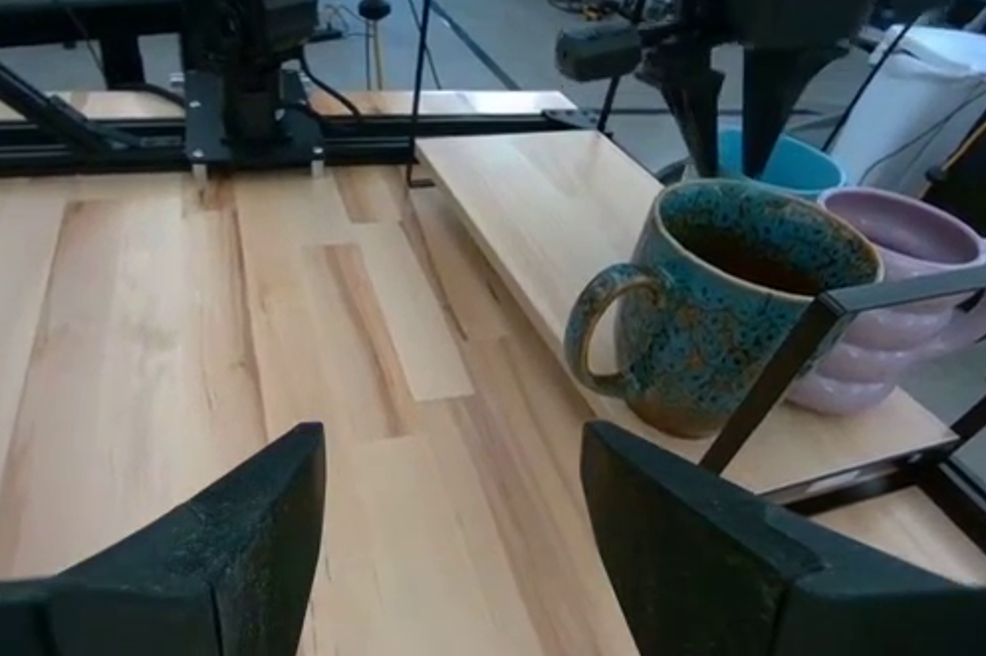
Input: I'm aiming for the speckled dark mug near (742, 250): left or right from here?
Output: Right
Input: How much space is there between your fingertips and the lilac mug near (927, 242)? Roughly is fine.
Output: 14 in
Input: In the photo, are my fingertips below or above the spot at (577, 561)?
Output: Above
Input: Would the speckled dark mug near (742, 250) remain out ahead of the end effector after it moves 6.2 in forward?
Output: Yep
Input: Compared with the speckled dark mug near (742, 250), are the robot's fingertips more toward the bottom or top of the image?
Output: Bottom
